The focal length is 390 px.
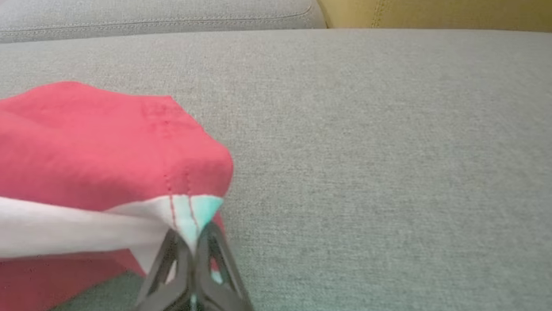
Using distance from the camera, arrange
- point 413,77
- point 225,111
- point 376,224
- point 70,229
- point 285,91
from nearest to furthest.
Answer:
point 70,229, point 376,224, point 225,111, point 285,91, point 413,77

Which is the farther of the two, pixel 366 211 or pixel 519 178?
pixel 519 178

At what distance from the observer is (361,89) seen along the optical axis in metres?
0.280

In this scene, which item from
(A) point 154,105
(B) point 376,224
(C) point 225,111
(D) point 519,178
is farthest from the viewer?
(C) point 225,111

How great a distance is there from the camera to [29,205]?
0.097 metres

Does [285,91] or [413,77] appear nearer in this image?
[285,91]

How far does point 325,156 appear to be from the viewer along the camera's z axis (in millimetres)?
216

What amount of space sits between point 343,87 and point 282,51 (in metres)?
0.080

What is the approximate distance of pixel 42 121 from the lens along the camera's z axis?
0.143 meters

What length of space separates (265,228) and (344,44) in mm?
236

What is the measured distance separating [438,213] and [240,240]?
9.0 centimetres

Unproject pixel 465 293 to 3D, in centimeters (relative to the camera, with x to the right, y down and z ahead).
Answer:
(7.0, 5.2, 15.9)

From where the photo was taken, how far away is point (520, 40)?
1.342 feet

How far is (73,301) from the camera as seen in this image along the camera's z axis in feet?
0.440

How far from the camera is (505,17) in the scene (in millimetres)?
558

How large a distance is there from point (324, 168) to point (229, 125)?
6.1 centimetres

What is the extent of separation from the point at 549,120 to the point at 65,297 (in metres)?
0.281

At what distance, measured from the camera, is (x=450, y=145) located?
23.4 cm

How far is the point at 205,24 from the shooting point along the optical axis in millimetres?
579

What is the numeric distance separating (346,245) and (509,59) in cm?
26.1

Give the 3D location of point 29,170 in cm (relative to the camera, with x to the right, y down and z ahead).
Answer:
(-7.3, 0.4, 10.6)

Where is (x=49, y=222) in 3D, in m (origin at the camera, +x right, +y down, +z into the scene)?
(-0.061, 0.018, 0.095)

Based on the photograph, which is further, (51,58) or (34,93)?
(51,58)
